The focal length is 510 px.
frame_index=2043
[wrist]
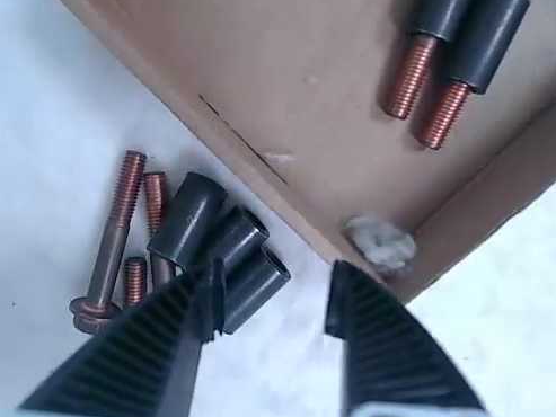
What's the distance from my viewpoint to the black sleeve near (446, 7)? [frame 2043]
About 7 inches.

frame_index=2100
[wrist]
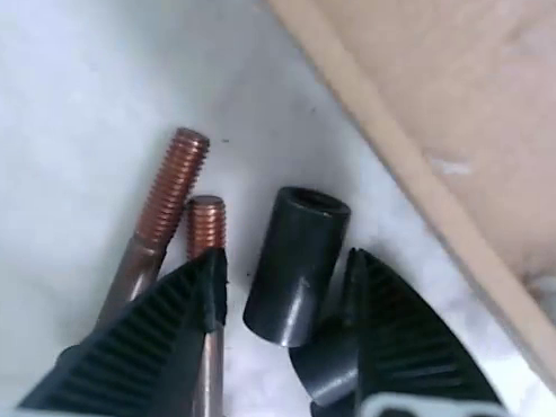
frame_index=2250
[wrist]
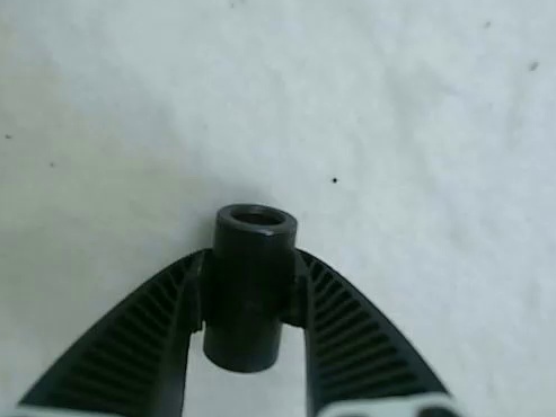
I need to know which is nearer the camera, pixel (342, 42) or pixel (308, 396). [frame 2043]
Pixel (342, 42) is closest.

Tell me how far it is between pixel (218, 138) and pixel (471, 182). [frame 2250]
Around 2 inches, point to point.

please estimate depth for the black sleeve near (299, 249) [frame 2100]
Somewhere near 5 inches.

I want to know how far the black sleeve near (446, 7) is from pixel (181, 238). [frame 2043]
They're about 5 inches apart.

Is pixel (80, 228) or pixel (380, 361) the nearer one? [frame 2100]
Pixel (380, 361) sits closer.

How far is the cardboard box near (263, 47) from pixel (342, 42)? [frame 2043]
About 1 inch.

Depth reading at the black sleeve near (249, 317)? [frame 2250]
4 inches, roughly.

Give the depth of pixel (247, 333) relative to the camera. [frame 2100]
Close to 5 inches.

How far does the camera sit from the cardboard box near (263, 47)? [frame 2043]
About 8 inches.

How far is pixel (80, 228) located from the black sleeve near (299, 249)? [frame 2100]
About 2 inches, straight-line.

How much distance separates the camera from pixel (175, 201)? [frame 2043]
That's 8 inches.

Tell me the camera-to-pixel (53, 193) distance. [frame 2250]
That's 5 inches.

